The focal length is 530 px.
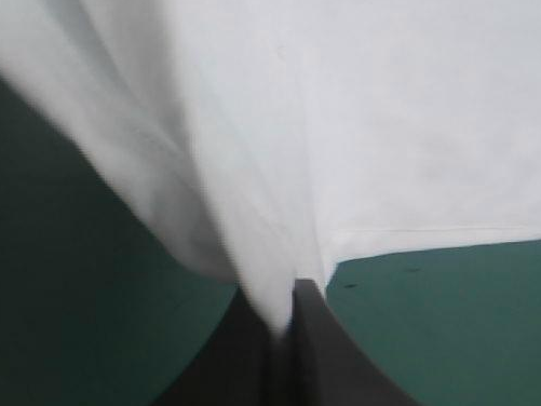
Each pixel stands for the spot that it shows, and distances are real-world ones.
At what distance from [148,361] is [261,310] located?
0.161 meters

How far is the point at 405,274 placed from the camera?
10.44 inches

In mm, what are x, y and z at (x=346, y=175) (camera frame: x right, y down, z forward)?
(32, -12, 225)

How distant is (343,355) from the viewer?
0.087 meters

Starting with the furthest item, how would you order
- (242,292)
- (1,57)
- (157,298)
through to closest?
(157,298) → (1,57) → (242,292)

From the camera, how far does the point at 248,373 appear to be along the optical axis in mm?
82

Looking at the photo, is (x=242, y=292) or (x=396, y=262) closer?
(x=242, y=292)

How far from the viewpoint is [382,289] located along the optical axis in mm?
264

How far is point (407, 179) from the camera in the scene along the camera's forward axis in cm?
23.1

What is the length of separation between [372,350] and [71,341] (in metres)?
0.141

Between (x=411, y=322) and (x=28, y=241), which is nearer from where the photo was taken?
(x=28, y=241)

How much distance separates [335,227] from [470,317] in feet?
0.334

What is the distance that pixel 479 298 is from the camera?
0.913 feet

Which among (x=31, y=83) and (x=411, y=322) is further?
(x=411, y=322)

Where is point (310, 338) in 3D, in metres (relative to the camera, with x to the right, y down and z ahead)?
(0.007, 0.023, 0.092)

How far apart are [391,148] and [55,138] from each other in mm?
137

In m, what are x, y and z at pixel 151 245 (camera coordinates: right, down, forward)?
(-0.051, 0.018, 0.228)

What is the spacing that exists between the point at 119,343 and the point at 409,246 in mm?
138

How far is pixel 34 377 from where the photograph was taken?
0.234m

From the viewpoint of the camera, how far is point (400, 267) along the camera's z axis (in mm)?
263

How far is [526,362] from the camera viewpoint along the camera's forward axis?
295 mm

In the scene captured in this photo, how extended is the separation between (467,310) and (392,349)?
44mm

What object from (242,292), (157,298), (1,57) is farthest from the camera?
(157,298)
